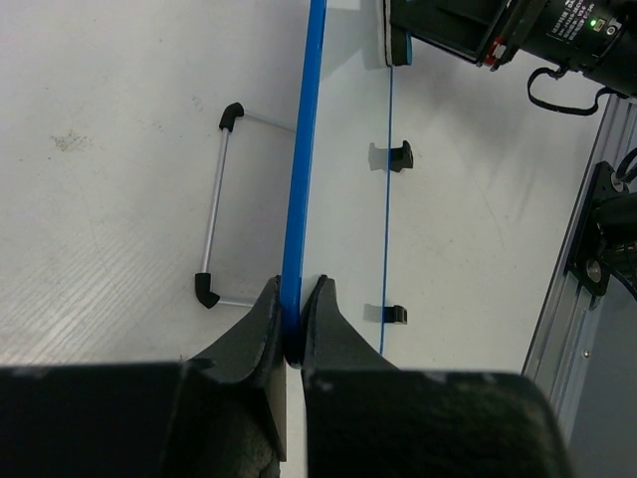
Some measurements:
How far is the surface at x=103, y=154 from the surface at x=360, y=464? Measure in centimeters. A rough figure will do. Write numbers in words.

twenty-eight centimetres

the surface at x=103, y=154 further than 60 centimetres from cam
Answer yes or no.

no

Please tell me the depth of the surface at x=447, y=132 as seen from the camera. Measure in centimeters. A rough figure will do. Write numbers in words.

forty-two centimetres

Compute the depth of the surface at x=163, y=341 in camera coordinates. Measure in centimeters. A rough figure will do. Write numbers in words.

twenty-five centimetres

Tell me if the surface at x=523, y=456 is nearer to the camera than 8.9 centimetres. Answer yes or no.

yes

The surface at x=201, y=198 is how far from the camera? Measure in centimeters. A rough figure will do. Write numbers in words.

twenty-eight centimetres

